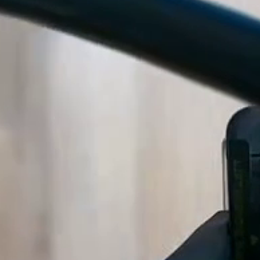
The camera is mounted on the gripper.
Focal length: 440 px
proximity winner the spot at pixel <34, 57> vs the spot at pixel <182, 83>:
the spot at pixel <182, 83>
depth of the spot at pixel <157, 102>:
0.23 metres
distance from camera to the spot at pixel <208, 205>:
0.22 metres
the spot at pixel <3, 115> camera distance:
0.29 metres
